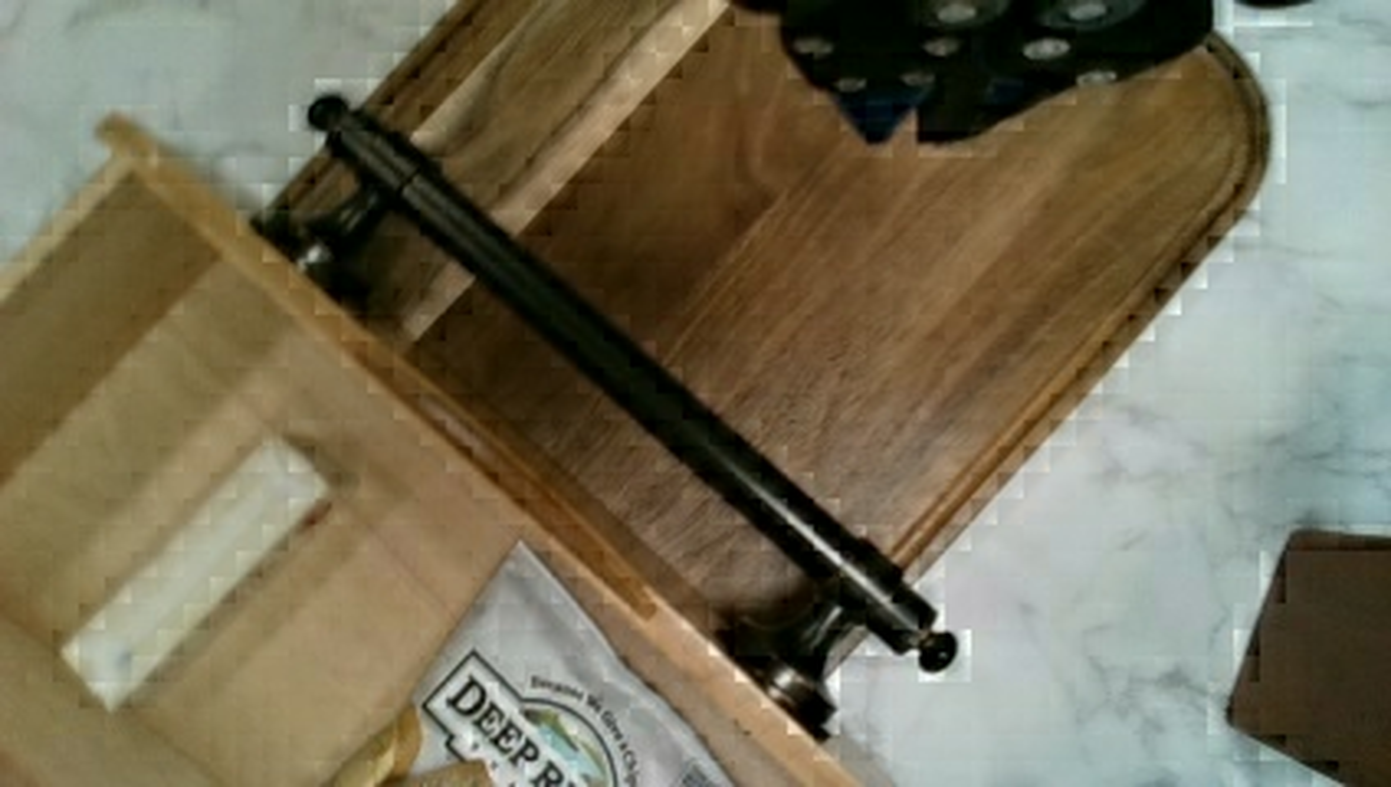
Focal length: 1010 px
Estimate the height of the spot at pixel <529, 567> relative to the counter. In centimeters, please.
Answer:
It's 3.1 cm up.
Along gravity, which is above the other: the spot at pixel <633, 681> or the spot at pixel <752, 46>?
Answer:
It's the spot at pixel <633, 681>.
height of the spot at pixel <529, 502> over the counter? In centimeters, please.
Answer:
Its height is 9.9 cm.
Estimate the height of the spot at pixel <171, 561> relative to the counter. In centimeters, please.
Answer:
It's 4.5 cm up.
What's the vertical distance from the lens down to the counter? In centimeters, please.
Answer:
The camera is at 43.2 cm.
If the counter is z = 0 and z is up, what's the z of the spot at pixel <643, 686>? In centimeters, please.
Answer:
It's 4.4 cm up.
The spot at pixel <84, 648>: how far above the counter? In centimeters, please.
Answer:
Its height is 4.7 cm.
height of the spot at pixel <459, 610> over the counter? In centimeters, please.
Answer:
Its height is 1.9 cm.
